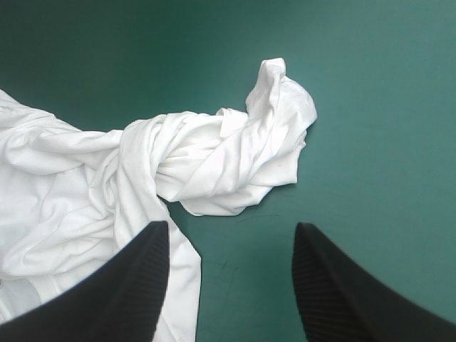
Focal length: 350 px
What is the forward (approach-axis) distance from the jaw tips to the cloth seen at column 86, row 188? Report lengths in inches. Format: JSON
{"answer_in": 7.6}
Identify whether the cloth is left or right of the gripper in the image. Format: JSON
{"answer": "left"}
